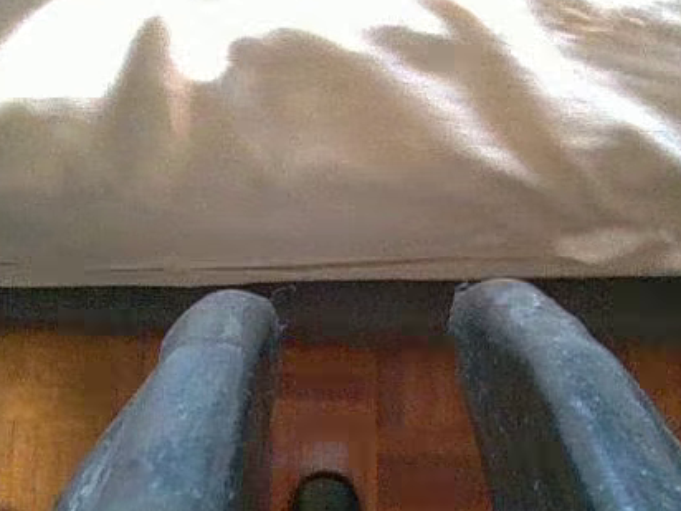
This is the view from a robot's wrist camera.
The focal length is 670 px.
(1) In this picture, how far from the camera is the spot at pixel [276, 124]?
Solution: 27.6 cm.
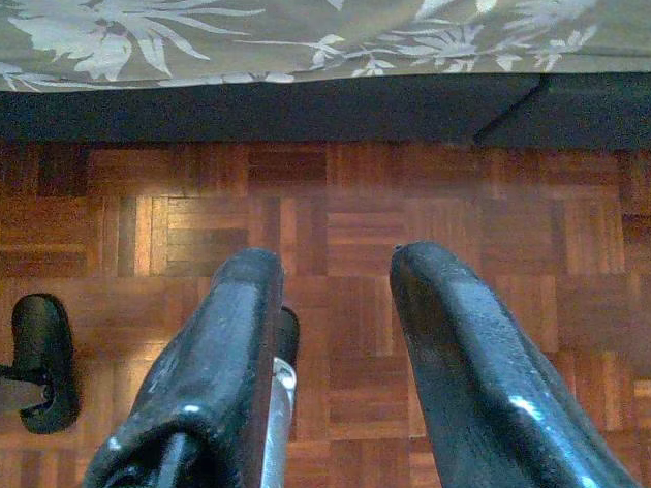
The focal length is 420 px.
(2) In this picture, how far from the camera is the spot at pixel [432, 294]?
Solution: 7.6 cm.
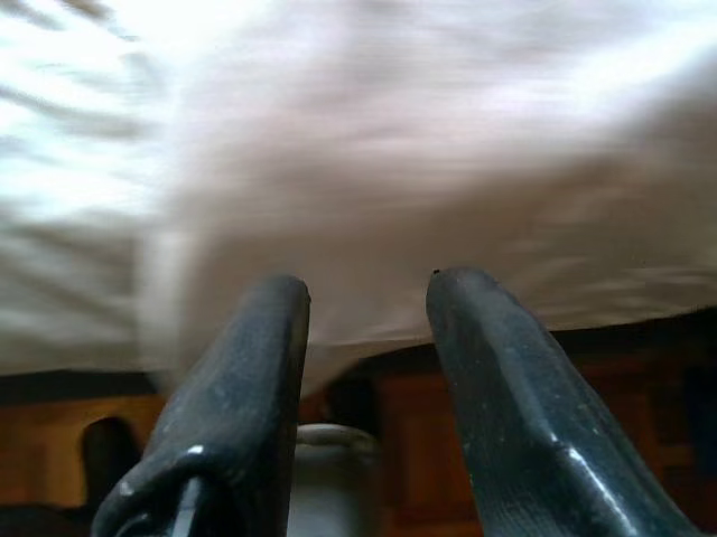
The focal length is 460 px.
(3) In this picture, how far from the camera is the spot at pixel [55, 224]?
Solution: 24.6 cm.
